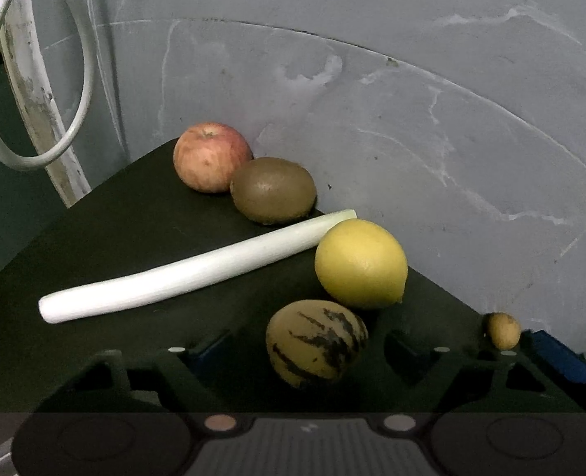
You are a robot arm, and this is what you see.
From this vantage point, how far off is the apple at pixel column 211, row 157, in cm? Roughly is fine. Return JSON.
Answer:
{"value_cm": 23}
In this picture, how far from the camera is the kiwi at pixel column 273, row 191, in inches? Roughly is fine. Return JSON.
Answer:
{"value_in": 8}
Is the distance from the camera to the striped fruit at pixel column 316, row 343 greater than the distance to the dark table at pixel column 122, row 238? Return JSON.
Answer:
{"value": false}
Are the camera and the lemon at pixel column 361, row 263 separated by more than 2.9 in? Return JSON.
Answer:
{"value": true}
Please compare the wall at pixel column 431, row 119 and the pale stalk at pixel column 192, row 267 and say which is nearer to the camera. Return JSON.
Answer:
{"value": "wall"}
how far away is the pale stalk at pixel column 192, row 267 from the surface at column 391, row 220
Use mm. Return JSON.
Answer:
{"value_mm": 141}
